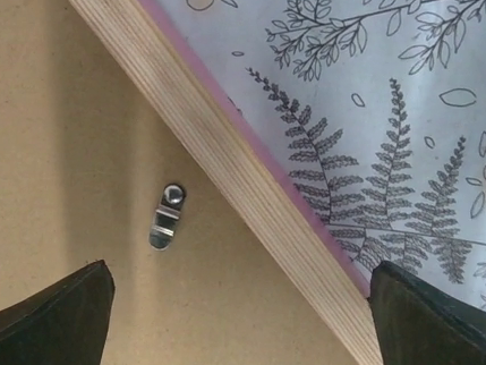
How far must I translate sideways so my jaws align with the small metal clip seen at x=171, y=201? Use a full sentence.
=> Seen from the wrist camera, the small metal clip seen at x=171, y=201 is offset from the fingertips by 2.2 centimetres left.
What is the projected distance from the fingertips to the small metal clip seen at x=171, y=201 along the approach direction? Use a full sentence.
=> Looking down the gripper's axis, the fingertips are behind the small metal clip seen at x=171, y=201 by 2.4 centimetres.
